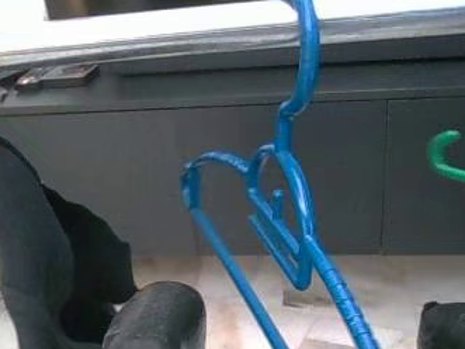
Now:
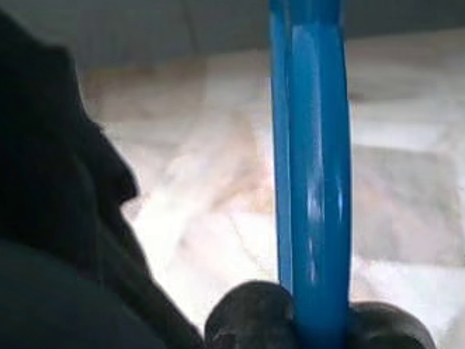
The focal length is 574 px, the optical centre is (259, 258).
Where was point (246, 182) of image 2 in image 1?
out of view
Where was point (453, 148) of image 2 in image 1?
out of view
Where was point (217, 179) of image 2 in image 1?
out of view
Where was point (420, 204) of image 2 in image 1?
out of view
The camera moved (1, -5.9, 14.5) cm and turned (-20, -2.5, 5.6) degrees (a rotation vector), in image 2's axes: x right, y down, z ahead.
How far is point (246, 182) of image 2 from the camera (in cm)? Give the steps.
Same point in image 1: out of view, so can't triangulate
Estimated depth ≈ 111.9 cm
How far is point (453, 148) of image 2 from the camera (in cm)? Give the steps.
Same point in image 1: out of view, so can't triangulate
Estimated depth ≈ 106.9 cm
